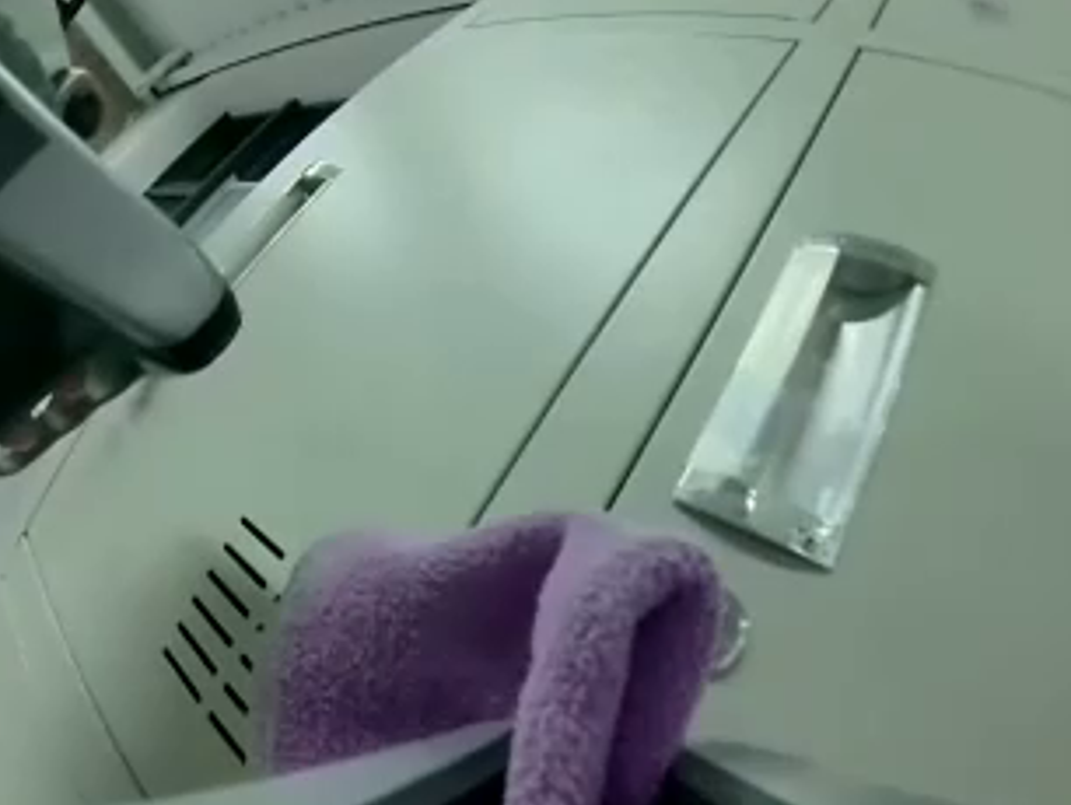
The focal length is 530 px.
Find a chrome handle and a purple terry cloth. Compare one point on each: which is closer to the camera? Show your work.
Chrome handle: pixel (792, 432), depth ≈ 13.5 cm
Purple terry cloth: pixel (575, 628), depth ≈ 7.9 cm
Depths: 7.9 < 13.5
Closer to the camera: purple terry cloth
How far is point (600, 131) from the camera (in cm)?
21.9
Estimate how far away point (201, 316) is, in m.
0.103
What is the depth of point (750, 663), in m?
0.113
